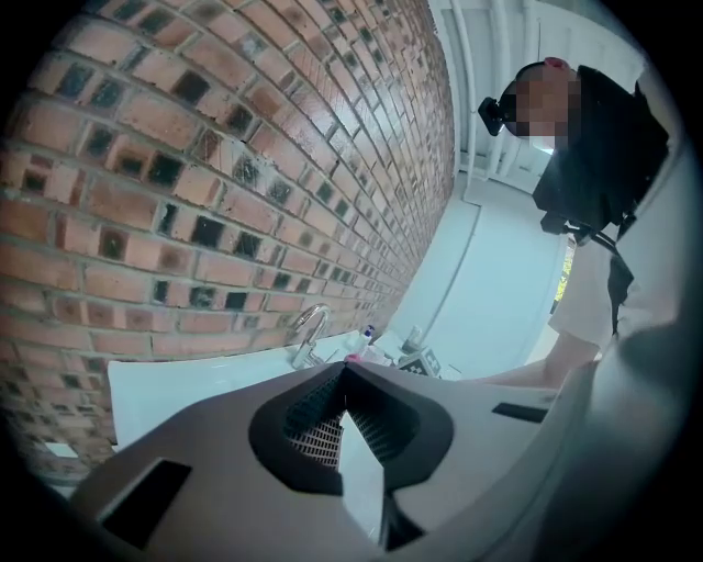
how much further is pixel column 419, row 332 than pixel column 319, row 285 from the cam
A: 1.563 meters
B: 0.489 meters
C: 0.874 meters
C: 0.874 meters
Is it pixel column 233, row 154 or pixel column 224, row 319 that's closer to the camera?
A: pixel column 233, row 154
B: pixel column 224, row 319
A: pixel column 233, row 154
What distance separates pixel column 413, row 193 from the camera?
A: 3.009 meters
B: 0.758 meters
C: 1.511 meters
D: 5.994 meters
B: 0.758 meters
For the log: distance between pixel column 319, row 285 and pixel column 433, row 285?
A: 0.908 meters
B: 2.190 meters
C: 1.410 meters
C: 1.410 meters
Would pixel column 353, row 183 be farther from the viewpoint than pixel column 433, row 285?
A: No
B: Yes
A: No
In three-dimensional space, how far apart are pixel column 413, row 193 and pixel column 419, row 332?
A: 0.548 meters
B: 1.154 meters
B: 1.154 meters
